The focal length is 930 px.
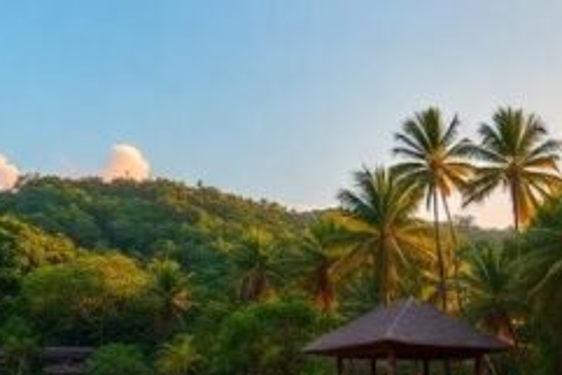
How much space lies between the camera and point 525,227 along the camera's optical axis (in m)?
39.4

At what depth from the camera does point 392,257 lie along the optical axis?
4506 centimetres

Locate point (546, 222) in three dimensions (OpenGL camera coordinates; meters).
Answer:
(10.56, -1.41, -36.16)

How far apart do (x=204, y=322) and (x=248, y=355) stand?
8.38 metres

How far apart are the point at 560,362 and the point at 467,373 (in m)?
7.13

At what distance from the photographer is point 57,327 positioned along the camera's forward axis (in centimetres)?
7171

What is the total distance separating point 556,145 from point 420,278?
10948 millimetres

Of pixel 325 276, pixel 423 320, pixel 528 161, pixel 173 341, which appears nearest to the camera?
pixel 423 320

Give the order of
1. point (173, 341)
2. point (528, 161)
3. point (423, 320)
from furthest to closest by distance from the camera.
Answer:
point (173, 341) > point (528, 161) > point (423, 320)

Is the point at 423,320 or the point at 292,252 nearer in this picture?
the point at 423,320

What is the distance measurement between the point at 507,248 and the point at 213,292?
34.7 metres

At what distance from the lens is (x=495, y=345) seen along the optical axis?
3359cm

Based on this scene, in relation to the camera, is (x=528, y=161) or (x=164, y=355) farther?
(x=164, y=355)

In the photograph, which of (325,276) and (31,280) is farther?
(31,280)

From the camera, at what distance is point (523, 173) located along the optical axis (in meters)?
43.1

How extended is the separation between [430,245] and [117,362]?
24127mm

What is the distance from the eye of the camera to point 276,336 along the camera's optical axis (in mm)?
51435

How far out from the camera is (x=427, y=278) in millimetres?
50444

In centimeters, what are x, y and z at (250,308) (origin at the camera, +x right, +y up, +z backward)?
(-157, -674, -5292)

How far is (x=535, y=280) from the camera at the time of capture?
3573cm

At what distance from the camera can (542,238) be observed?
3516 cm

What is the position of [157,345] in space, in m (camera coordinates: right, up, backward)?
(-8.60, -11.35, -69.29)

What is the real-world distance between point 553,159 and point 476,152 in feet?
12.1
